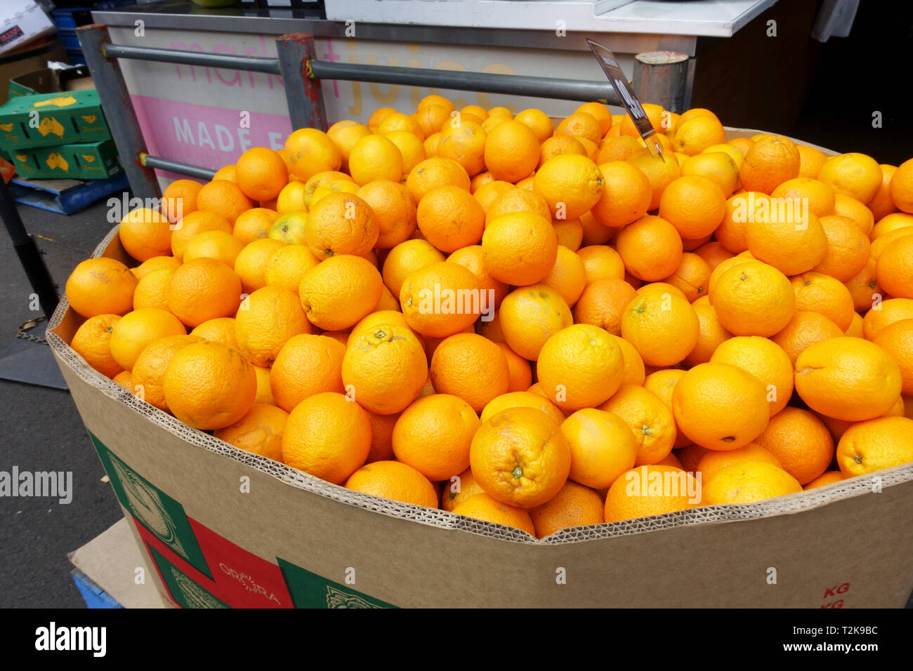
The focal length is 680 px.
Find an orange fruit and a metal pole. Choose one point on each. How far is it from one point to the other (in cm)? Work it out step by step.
Orange fruit: pixel (848, 379), depth ≈ 58.7 cm
Metal pole: pixel (470, 82), depth ≈ 114.6 cm
Gap in the image plane ≈ 56.1 cm
Depth gap = 114.6 - 58.7 = 55.9 cm
Total distance = √(gap in the image plane² + depth gap²) = √(56.1² + 55.9²) = 79.2 cm
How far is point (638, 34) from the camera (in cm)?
110.2
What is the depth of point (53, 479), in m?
1.22
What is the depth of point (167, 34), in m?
1.68
